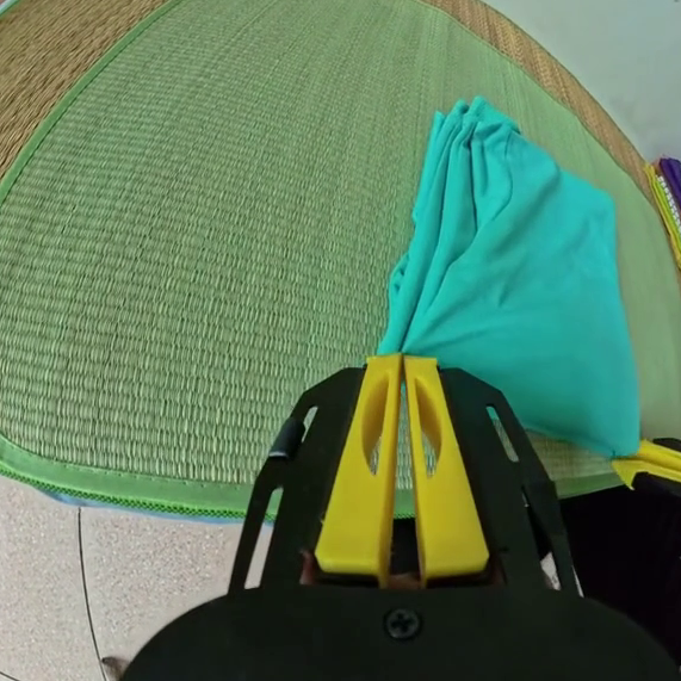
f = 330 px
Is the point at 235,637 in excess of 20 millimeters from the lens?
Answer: yes
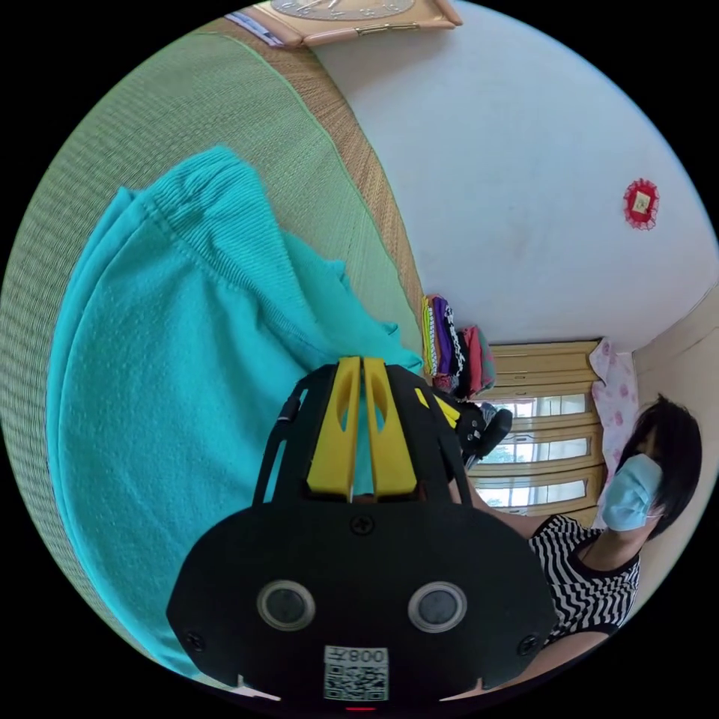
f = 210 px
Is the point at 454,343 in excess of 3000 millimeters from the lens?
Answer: no
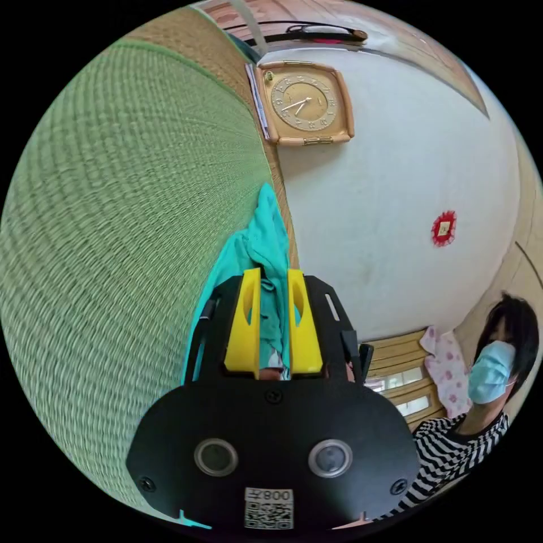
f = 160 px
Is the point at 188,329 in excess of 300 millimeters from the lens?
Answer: no
